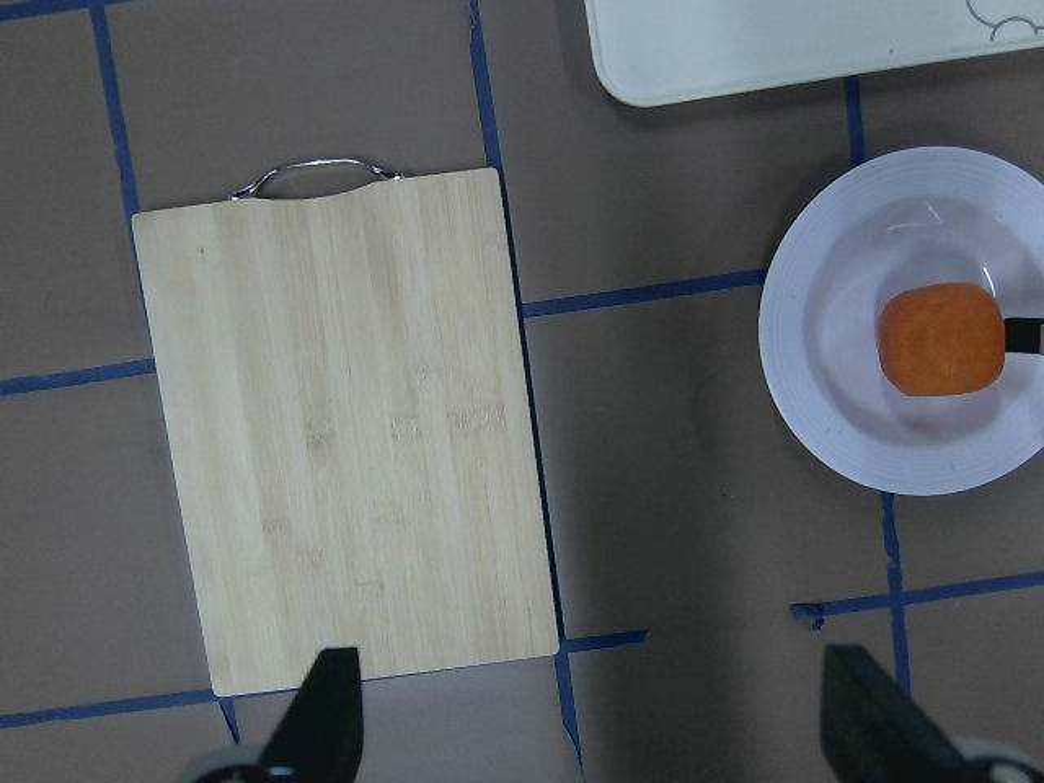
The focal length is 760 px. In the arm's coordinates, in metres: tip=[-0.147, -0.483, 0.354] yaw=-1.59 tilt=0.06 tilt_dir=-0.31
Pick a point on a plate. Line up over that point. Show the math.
Plate: pixel (925, 216)
Where the gripper would land: (540, 450)
Gap right in the image ~ 0.253 m
Gap up in the image ~ 0.149 m
Image right, in the arm's axes = (cos(yaw), sin(yaw)) = (cos(-1.59), sin(-1.59)) = (-0.019, -1.000)
Image up, in the arm's axes = (-sin(yaw), cos(yaw)) = (1.000, -0.019)
Move = gap right * image right + gap up * image up = 0.253 * (-0.019, -1.000) + 0.149 * (1.000, -0.019) = (0.144, -0.256) m
New position = tip + move = (-0.147, -0.483) + (0.144, -0.256) = (-0.003, -0.739) m
Length of the move = sqrt(0.144**2 + (-0.256)**2) = 0.294 m
Lined up to begin with (within 0.02 m)? 0.294 >= 0.02, so no
